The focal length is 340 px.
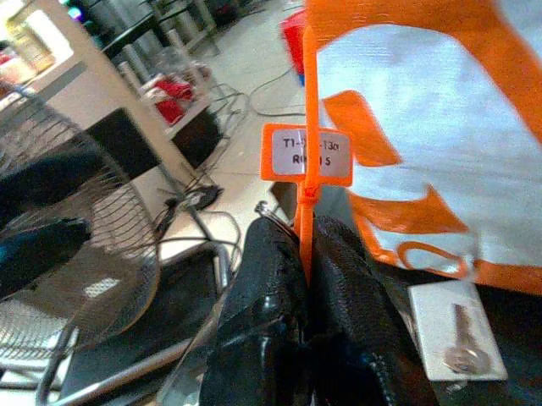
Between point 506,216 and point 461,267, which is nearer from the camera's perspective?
point 506,216

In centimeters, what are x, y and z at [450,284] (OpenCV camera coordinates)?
(15.2, 7.2, 28.6)

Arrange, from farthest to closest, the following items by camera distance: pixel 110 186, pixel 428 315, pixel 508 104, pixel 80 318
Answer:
1. pixel 80 318
2. pixel 110 186
3. pixel 428 315
4. pixel 508 104

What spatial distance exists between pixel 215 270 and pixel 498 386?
57.1 cm

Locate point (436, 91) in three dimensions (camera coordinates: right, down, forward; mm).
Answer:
(80, -52, 164)

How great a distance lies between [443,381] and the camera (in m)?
0.247

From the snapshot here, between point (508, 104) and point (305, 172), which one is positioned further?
point (508, 104)

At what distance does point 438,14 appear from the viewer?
141 millimetres

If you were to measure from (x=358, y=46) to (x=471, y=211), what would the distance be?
11.6 cm

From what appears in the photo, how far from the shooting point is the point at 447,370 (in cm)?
24.8

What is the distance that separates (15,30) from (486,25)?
1.584 m

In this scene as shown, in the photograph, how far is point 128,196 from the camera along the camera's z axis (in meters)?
0.444

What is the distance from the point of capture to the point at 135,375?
599 millimetres

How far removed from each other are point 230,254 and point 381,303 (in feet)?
2.311

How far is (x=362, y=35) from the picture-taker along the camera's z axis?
0.173 metres

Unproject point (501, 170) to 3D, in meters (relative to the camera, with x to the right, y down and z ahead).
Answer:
(0.116, -0.014, 0.170)

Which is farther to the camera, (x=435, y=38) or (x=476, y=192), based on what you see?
(x=476, y=192)

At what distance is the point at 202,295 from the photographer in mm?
688

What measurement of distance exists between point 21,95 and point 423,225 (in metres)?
0.431

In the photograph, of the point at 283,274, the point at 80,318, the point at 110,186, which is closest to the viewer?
the point at 283,274

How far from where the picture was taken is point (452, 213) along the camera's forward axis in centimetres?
21.3

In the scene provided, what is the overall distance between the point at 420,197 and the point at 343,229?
0.474 ft

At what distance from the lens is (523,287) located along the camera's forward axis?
23.1 cm
